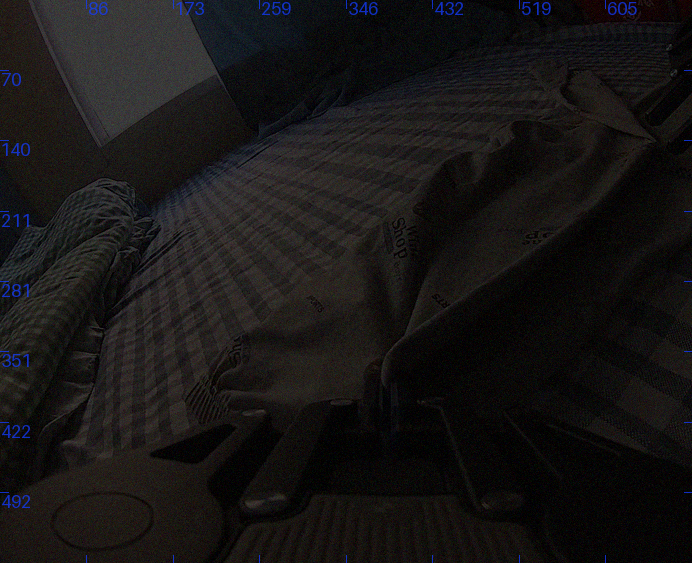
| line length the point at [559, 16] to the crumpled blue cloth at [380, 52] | 65.7 cm |
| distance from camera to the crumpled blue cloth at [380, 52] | 130.4 cm |
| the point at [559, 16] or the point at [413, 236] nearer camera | the point at [413, 236] |
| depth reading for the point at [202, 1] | 113.2 cm |
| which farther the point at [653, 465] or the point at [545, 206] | the point at [545, 206] |
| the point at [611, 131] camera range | 25.9 cm |
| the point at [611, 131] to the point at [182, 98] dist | 134.7 cm |
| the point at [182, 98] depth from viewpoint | 122.2 cm |
